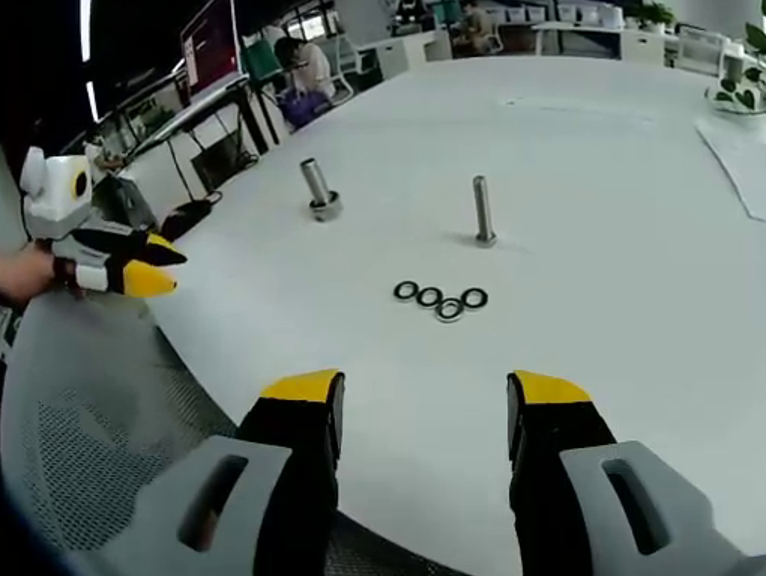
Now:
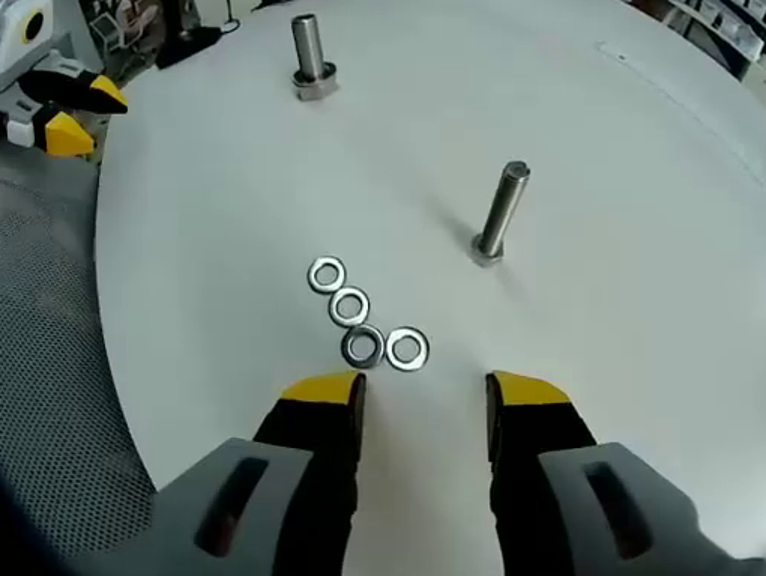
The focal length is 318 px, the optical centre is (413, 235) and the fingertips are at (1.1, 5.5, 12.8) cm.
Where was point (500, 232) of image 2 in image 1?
[487, 220]
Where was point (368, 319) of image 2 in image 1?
[443, 296]
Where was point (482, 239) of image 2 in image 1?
[481, 233]
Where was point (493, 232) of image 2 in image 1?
[483, 222]
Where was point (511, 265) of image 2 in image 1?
[505, 239]
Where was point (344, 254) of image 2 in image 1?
[407, 275]
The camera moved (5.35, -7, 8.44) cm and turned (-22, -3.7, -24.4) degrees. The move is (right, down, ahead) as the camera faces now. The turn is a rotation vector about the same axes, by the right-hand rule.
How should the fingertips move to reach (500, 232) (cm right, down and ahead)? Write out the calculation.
Match in image 1: (487, 220)
Lens distortion: small
Corrected for the turn = (487, 220) rotated by (22, 3.7, 24.4) degrees = (542, 133)
Parallax in y = 133 - 232 = -99 px
Pixels from centre = 133 - 235 = -102 px
Depth = (focal length * move down - pixels from centre * move ahead) / parallax = (318 * (-7) - (-102) * 8.44) / (-99) = (-2226 - (-860.88)) / (-99) = -1365.12 / (-99) = 13.8 cm
Right of the camera = (x - centre x) * depth / focal length = (500 - 413) * 13.8 / 318 = 3.8 cm
Down from the camera = (y - centre y) * depth / focal length = (232 - 235) * 13.8 / 318 = -0.1 cm
From the fingertips = (right, down, depth) - fingertips = (3.8, -0.1, 13.8) - (1.1, 5.5, 12.8) = (2.7, -5.6, 1.0) cm
Is that point where the fingertips would close? no
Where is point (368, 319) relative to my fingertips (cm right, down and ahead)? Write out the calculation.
Match in image 1: (443, 296)
Lens distortion: small
Corrected for the turn = (443, 296) rotated by (22, 3.7, 24.4) degrees = (461, 188)
Parallax in y = 188 - 319 = -131 px
Pixels from centre = 188 - 235 = -47 px
Depth = (focal length * move down - pixels from centre * move ahead) / parallax = (318 * (-7) - (-47) * 8.44) / (-131) = (-2226 - (-396.68)) / (-131) = -1829.32 / (-131) = 14.0 cm
Right of the camera = (x - centre x) * depth / focal length = (368 - 413) * 14.0 / 318 = -2.0 cm
Down from the camera = (y - centre y) * depth / focal length = (319 - 235) * 14.0 / 318 = 3.7 cm
From the fingertips = (right, down, depth) - fingertips = (-2.0, 3.7, 14.0) - (1.1, 5.5, 12.8) = (-3.1, -1.8, 1.2) cm
Is that point where the fingertips would close? maybe
